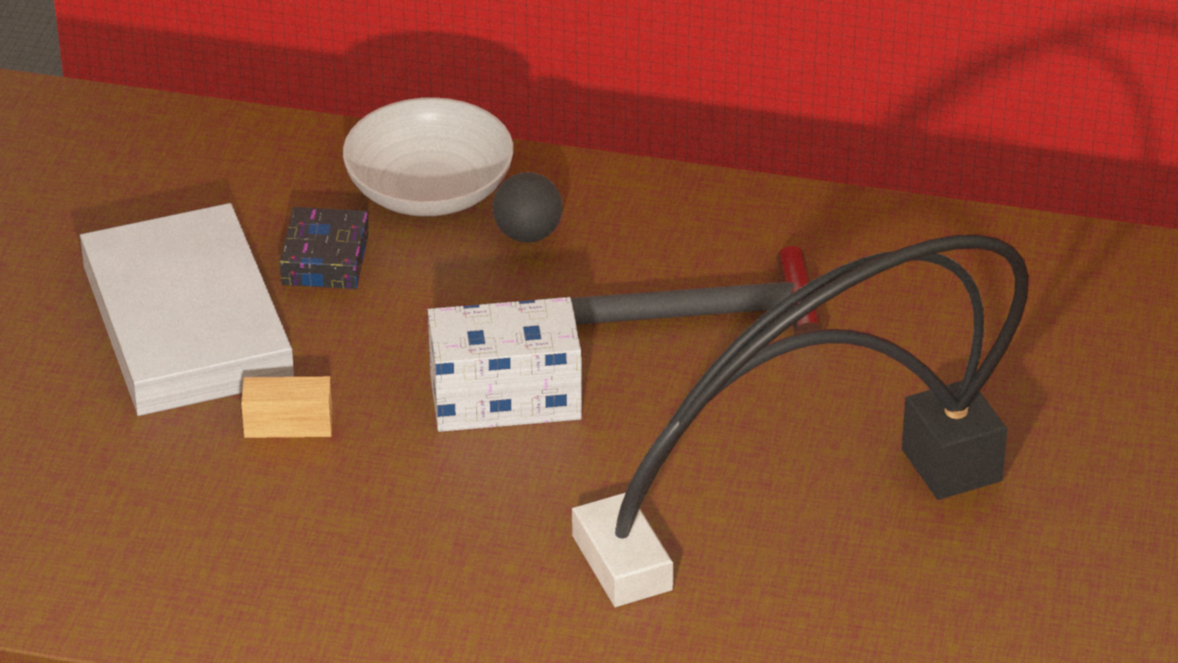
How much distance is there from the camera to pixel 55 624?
3153 mm

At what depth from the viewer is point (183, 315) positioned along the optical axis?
3392 millimetres

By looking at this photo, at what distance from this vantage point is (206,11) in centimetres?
393.2

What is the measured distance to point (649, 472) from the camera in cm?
311.6

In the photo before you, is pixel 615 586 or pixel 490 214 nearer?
pixel 615 586

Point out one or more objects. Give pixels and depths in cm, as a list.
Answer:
- bowl (428, 156): 362.7 cm
- box (324, 247): 348.3 cm

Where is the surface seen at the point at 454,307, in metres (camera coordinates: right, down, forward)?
(-0.121, -0.022, 3.335)

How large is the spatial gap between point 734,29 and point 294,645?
3.154 ft

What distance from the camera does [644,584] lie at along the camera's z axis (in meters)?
3.162

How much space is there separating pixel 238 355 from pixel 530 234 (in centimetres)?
32.2

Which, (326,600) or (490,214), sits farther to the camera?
(490,214)

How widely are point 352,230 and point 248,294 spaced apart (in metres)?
0.140

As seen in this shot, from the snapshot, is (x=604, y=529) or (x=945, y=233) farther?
(x=945, y=233)

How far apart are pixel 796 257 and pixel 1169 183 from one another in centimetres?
52.3

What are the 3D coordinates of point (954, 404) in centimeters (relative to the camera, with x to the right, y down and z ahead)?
(31.9, 6.4, 324.1)

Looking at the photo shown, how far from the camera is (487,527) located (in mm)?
3241

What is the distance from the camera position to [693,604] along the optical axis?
317.0 cm

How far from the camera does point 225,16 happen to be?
393.1 centimetres
